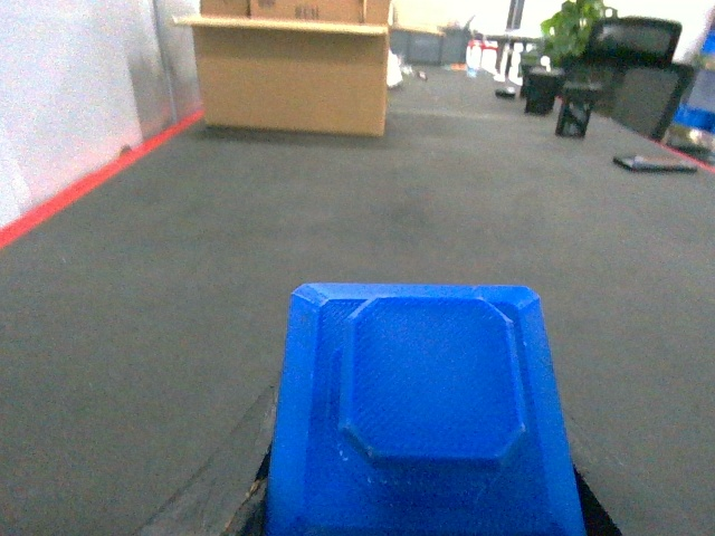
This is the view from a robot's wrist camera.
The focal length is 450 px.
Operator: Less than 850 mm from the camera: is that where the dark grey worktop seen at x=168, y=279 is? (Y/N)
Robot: Y.
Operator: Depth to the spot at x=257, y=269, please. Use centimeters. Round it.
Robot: Around 56 cm.
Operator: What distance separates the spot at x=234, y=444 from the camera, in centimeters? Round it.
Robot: Around 7 cm.
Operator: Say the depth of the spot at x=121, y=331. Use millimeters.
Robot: Around 442 mm.
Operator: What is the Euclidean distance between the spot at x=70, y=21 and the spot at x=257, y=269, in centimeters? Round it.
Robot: Around 61 cm.
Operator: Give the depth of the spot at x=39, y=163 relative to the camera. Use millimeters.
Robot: Around 715 mm.
